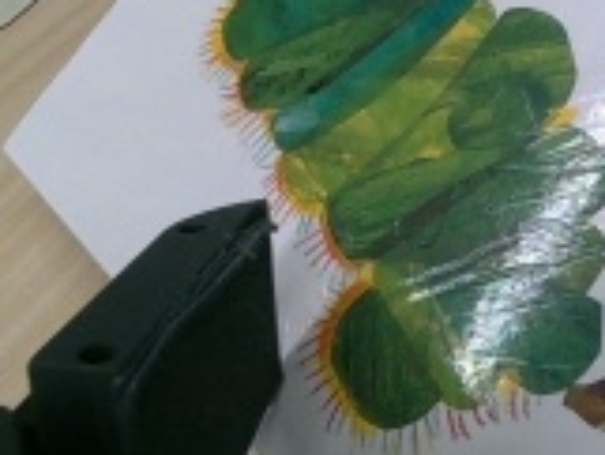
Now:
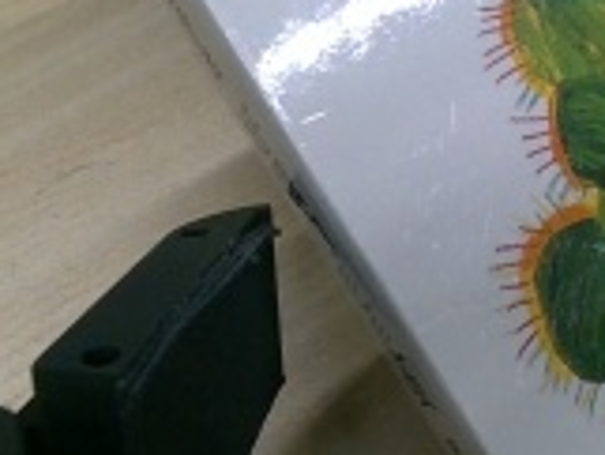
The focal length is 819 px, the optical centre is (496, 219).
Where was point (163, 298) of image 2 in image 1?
on the gripper
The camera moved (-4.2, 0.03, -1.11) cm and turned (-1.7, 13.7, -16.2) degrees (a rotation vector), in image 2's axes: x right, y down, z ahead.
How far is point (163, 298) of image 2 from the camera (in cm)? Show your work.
Match in image 1: it moves with the camera, so can't triangulate
Depth by eye ≈ 7.1 cm
